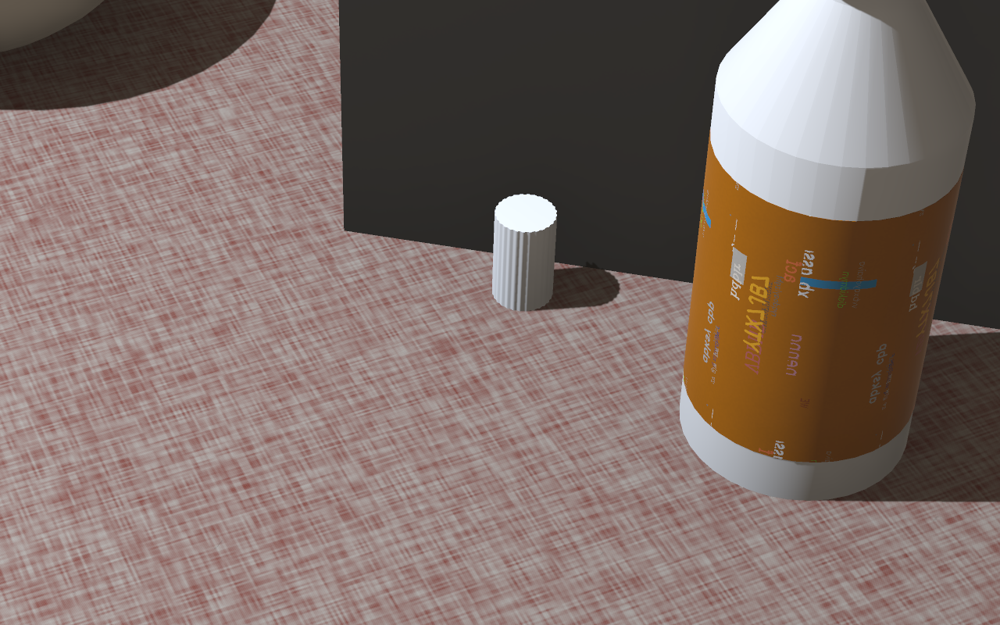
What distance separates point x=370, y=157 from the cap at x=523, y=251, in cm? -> 6.0 centimetres
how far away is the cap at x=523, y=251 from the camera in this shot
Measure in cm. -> 65.5 centimetres
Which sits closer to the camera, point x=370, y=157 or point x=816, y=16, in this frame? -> point x=816, y=16
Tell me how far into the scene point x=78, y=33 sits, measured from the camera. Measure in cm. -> 77.9 centimetres
